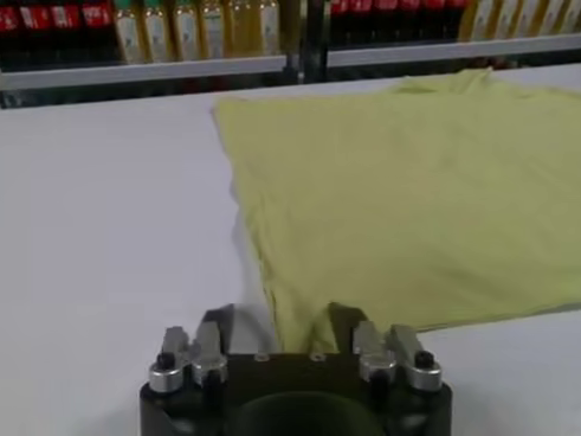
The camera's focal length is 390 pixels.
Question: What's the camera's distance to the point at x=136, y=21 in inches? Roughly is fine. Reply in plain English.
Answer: The depth is 37 inches.

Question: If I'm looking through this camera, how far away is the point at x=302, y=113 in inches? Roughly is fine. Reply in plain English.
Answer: It's 19 inches away.

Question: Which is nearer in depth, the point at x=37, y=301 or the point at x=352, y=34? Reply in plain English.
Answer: The nearer one is the point at x=37, y=301.

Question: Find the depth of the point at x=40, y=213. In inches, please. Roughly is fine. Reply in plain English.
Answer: Its depth is about 12 inches.

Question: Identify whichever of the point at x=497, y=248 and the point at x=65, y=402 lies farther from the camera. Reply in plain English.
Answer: The point at x=497, y=248 is the more distant one.

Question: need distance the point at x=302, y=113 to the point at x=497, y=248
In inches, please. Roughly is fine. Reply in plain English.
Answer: It comes to 11 inches.

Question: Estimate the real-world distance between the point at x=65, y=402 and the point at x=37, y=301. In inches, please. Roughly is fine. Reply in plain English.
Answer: Looks like 3 inches.

